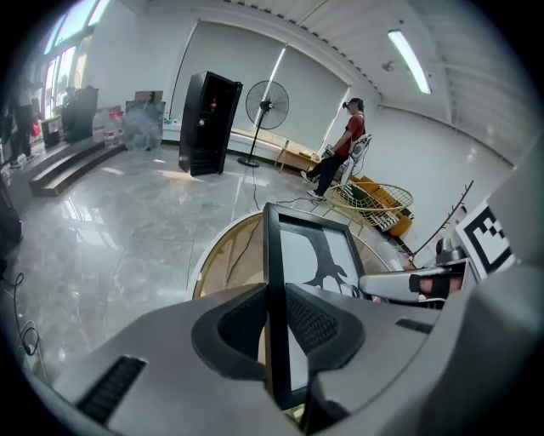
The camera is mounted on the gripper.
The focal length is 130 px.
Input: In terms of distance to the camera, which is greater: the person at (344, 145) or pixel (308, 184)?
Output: pixel (308, 184)
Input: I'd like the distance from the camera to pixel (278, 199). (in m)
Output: 1.502
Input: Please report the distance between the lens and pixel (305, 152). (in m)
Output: 3.054
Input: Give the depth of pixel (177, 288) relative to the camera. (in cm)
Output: 47.0
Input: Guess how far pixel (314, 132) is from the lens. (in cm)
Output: 275.1
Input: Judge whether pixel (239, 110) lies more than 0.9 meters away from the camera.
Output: Yes.
